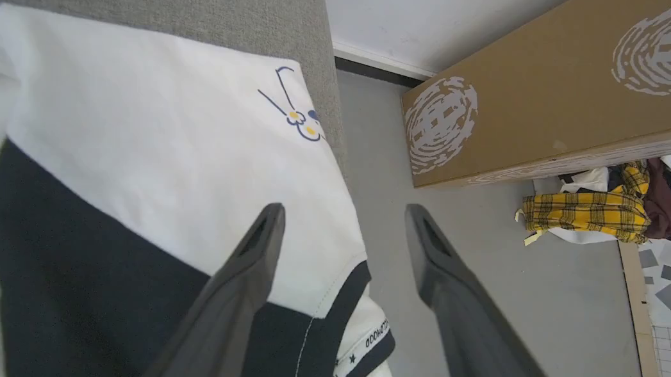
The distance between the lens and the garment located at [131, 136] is 15.5 cm.
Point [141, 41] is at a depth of 16.6 cm.
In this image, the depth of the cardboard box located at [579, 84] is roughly 47.7 cm.
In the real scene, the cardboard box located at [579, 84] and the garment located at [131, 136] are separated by 60.5 cm, point to point.
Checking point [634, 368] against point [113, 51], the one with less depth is point [113, 51].
